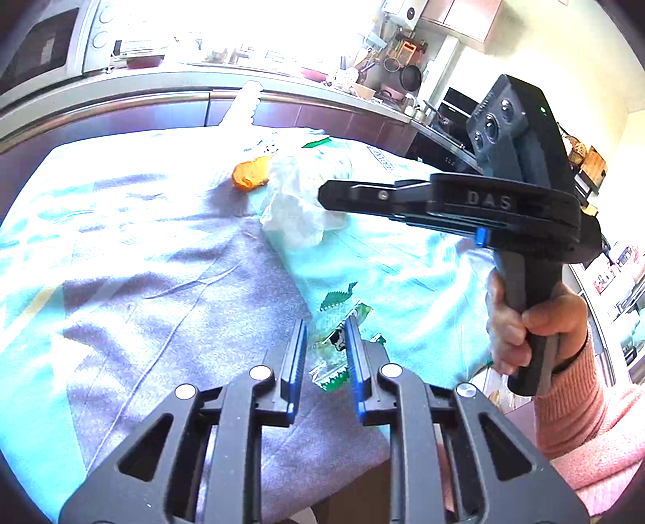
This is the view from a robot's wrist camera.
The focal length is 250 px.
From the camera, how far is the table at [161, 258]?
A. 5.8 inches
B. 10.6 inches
A
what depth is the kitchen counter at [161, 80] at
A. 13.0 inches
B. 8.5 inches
A
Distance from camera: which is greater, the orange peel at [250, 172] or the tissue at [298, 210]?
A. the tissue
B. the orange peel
B
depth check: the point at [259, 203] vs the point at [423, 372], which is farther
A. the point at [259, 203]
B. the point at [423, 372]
A
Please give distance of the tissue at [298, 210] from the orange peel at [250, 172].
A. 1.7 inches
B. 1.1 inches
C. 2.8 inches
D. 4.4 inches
D
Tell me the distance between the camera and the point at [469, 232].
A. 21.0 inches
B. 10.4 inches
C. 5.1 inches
C
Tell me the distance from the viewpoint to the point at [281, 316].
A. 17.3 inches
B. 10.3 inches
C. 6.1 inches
C
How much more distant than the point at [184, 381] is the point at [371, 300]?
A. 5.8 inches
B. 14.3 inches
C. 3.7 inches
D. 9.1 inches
C
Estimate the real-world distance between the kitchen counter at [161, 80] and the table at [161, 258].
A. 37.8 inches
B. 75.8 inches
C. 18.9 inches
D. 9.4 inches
C
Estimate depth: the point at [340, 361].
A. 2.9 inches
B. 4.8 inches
B
